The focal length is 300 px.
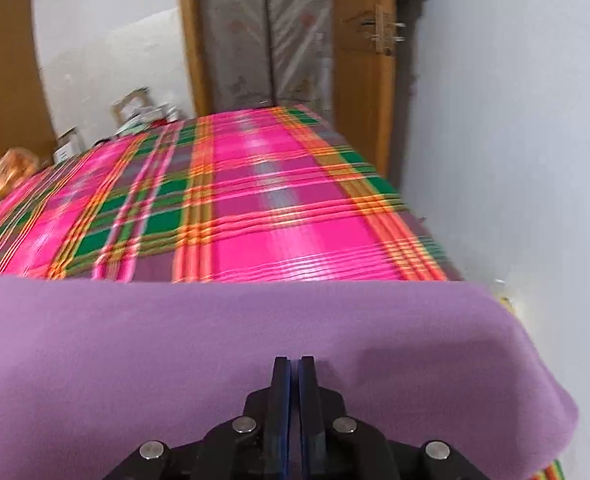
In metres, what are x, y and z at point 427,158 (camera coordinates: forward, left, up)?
(1.114, -0.538, 0.354)

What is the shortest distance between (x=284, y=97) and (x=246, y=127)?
1.52m

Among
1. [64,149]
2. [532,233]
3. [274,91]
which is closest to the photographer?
[532,233]

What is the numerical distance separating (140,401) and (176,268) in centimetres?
10.5

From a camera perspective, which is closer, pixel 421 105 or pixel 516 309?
pixel 516 309

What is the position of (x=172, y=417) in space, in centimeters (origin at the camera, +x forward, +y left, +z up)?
(10.1, 5.3, -7.3)

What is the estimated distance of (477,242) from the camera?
0.85m

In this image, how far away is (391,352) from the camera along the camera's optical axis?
12.3 centimetres

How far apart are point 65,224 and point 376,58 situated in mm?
974

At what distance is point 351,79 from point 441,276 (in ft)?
4.30

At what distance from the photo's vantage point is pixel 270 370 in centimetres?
11.8

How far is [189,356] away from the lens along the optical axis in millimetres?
125

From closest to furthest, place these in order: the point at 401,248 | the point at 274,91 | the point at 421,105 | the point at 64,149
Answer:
the point at 401,248, the point at 421,105, the point at 64,149, the point at 274,91

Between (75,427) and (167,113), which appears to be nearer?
(75,427)

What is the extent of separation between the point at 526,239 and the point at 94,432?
0.90 m

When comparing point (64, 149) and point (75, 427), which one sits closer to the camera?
point (75, 427)

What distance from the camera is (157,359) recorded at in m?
0.12

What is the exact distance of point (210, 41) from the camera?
1481 mm

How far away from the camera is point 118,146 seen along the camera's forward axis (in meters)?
0.52

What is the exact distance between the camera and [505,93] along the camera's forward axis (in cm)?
60.5

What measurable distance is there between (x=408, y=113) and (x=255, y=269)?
4.207 ft

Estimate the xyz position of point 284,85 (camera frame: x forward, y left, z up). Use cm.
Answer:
(175.6, 7.0, 101.7)

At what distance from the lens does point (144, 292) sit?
0.521 feet
